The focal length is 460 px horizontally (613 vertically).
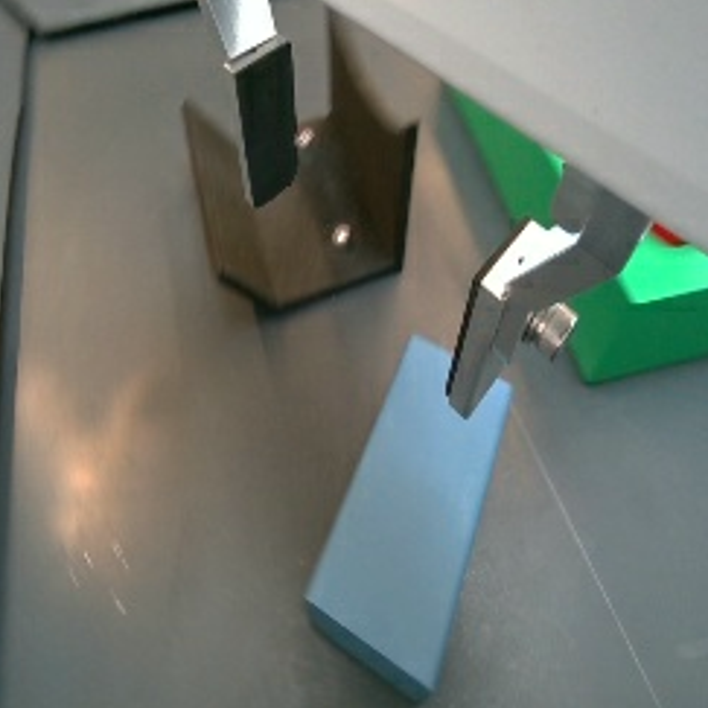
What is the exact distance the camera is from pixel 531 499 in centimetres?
21.1

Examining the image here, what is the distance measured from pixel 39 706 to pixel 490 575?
0.608 ft

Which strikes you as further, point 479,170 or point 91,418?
point 479,170

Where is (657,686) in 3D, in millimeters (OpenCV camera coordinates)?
(117, 97, 178)

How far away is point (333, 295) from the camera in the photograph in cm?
26.2

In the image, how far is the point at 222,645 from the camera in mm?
181

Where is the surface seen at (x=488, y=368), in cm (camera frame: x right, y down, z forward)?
(3.8, 0.3, 13.2)

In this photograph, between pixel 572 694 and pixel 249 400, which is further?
pixel 249 400

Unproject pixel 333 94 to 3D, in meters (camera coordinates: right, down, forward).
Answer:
(-0.014, -0.133, 0.310)

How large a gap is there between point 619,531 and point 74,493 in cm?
25.0

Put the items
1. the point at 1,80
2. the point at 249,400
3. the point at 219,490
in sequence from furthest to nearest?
the point at 1,80, the point at 249,400, the point at 219,490

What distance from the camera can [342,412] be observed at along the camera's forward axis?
0.230 metres

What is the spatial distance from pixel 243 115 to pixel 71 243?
0.192 meters

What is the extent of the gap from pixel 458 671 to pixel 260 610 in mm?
82

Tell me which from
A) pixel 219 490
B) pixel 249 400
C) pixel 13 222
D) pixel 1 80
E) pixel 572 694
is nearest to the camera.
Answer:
pixel 572 694

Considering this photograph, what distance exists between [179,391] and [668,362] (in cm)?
25.5

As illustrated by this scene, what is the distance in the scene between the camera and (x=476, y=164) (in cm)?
31.7

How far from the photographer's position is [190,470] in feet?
0.703

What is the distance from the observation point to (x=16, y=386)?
23.3 centimetres

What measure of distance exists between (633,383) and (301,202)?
20.3 cm

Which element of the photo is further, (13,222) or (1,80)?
(1,80)

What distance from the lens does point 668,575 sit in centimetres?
19.7

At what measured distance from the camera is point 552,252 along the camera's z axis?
0.103m
